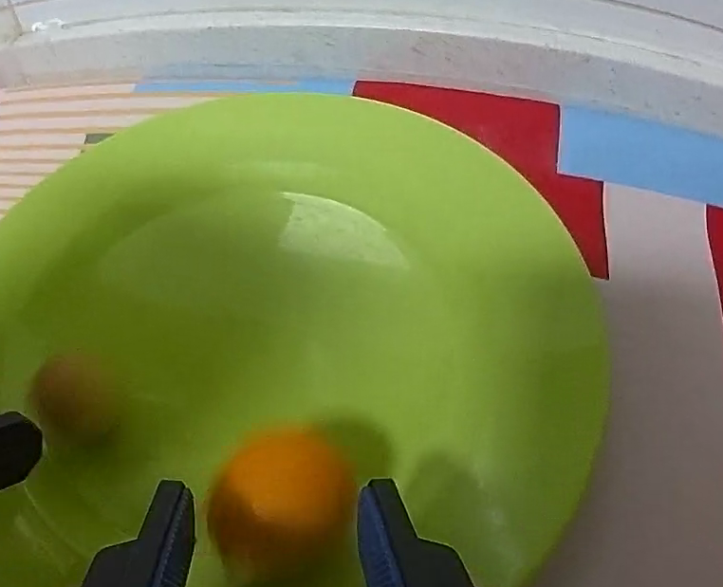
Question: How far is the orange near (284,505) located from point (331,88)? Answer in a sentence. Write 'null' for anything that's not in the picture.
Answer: The segment joining the orange near (284,505) and point (331,88) has a length of 7.3 in.

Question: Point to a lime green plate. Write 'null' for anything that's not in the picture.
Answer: (287,219)

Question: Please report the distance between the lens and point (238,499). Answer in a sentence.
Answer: The camera is separated from point (238,499) by 4.3 in.

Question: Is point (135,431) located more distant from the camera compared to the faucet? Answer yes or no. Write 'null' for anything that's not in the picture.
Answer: null

